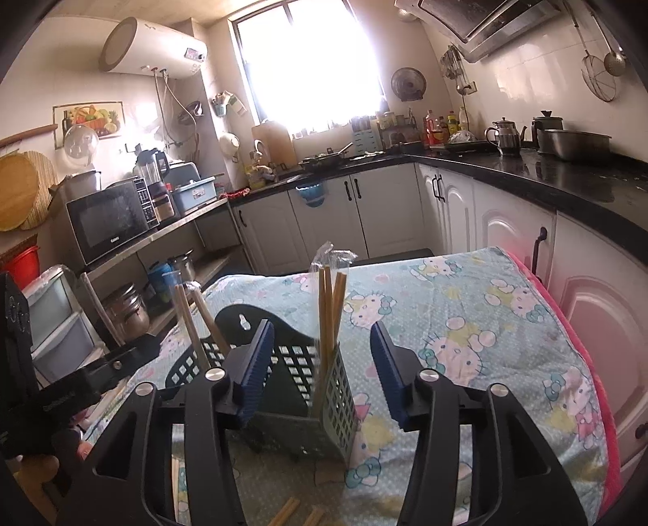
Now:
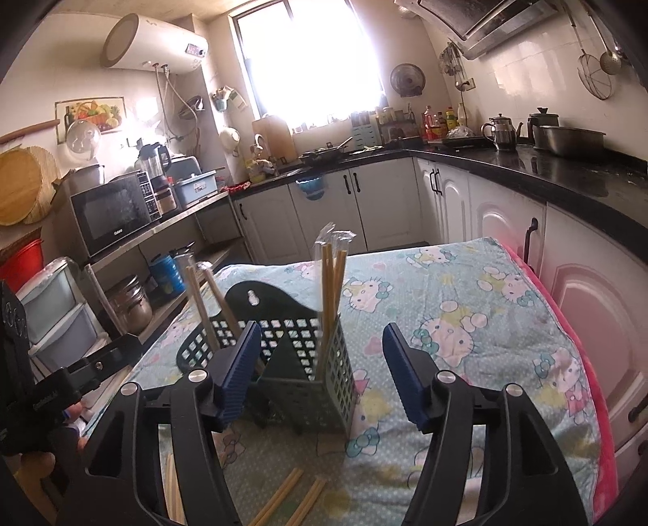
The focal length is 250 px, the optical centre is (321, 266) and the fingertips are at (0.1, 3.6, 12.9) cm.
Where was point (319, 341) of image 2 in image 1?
[317, 368]
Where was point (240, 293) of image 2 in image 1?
[231, 317]
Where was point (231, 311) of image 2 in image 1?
[221, 335]
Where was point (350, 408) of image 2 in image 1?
[350, 437]
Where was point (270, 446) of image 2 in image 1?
[265, 473]
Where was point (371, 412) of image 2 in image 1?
[372, 440]
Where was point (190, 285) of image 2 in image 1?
[179, 303]
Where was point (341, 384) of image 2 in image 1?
[340, 416]
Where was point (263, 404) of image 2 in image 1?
[257, 433]
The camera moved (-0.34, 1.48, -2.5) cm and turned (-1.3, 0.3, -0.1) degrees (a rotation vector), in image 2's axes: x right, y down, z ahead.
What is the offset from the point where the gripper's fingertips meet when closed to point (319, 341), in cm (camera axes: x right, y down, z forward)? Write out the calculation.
Same point in image 1: (317, 368)
Lens distortion: too large to triangulate
Depth by eye ≈ 22.9 cm
Right of the camera ≈ -0.2 cm
Down from the camera ≈ 7.1 cm
From the fingertips = (right, down, depth) − fingertips = (-0.2, 7.1, 22.9) − (0.1, 3.6, 12.9) = (-0.3, 3.5, 10.0) cm
Is that point where the fingertips would close? no
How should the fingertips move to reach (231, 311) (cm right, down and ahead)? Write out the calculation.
Same point in image 1: (221, 335)
Lens distortion: too large to triangulate
Depth by eye ≈ 25.6 cm
Right of the camera ≈ -9.9 cm
Down from the camera ≈ 4.9 cm
From the fingertips = (right, down, depth) − fingertips = (-9.9, 4.9, 25.6) − (0.1, 3.6, 12.9) = (-10.0, 1.3, 12.7) cm
Is that point where the fingertips would close? no
